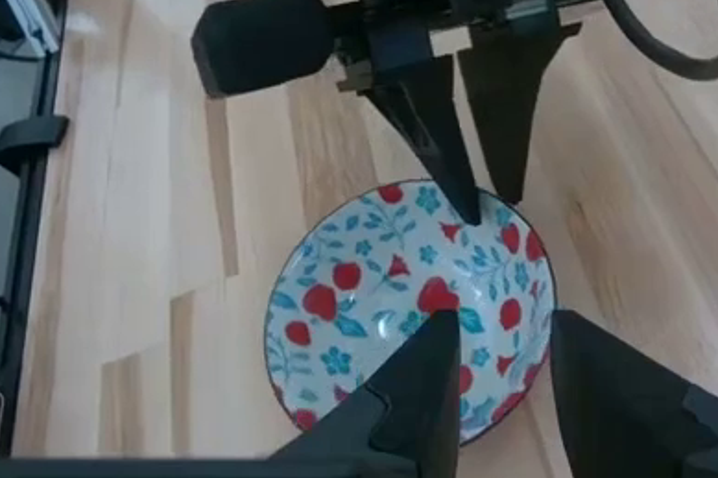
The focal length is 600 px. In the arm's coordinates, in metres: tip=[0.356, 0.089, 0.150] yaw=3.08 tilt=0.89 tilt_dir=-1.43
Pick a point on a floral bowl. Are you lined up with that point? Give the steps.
Floral bowl: pixel (394, 262)
Spot straight below the gripper: (567, 458)
Gap right in the picture ~ -0.070 m
Gap up in the picture ~ 0.086 m
Picture right, in the arm's axes = (cos(yaw), sin(yaw)) = (cos(3.08), sin(3.08)) = (-0.998, 0.062)
Picture up, in the arm's axes = (-sin(yaw), cos(yaw)) = (-0.062, -0.998)
Move = gap right * picture right + gap up * picture up = -0.070 * (-0.998, 0.062) + 0.086 * (-0.062, -0.998) = (0.065, -0.090) m
Target = tip + move = (0.356, 0.089) + (0.065, -0.090) = (0.421, -0.001) m
Length of the move = sqrt(0.065**2 + (-0.090)**2) = 0.111 m
Lined up (within 0.02 m)? 0.111 >= 0.02, so no
